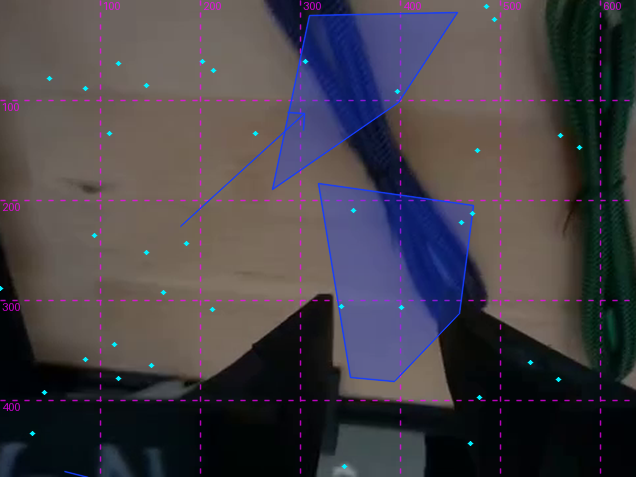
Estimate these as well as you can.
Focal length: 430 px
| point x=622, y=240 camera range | 0.17 metres |
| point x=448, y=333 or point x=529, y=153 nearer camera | point x=448, y=333 |
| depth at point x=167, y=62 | 0.19 metres |
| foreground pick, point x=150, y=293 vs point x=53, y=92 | point x=53, y=92 |
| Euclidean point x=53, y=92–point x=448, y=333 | 0.21 metres |
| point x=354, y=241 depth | 0.21 metres |
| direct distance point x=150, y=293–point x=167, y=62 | 0.12 metres |
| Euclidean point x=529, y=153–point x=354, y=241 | 0.09 metres |
